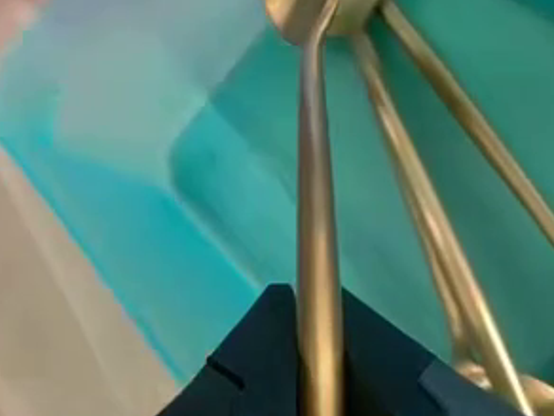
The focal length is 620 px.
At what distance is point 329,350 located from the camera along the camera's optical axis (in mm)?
81

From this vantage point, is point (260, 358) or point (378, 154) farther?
point (378, 154)

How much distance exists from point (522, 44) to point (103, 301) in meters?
0.155

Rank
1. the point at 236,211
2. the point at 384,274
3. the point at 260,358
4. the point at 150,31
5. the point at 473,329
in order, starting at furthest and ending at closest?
the point at 150,31 > the point at 236,211 > the point at 384,274 > the point at 473,329 > the point at 260,358

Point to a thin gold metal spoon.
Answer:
(306, 90)

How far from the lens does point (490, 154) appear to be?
0.529ft

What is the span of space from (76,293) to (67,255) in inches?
0.62

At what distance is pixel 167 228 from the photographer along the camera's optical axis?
21.0 cm

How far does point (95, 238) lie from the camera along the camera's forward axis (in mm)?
222

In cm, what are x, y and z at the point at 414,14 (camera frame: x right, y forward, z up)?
(4.0, 18.3, 5.7)

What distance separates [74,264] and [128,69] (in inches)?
3.05

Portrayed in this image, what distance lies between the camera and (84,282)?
0.722 feet

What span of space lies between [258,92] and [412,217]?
0.228 feet

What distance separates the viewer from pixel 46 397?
215mm

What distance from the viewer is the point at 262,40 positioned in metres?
0.209

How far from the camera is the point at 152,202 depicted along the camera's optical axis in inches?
8.48

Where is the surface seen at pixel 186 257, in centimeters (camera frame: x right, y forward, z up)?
(-3.0, 20.3, -1.6)

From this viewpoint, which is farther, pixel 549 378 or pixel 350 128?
pixel 350 128
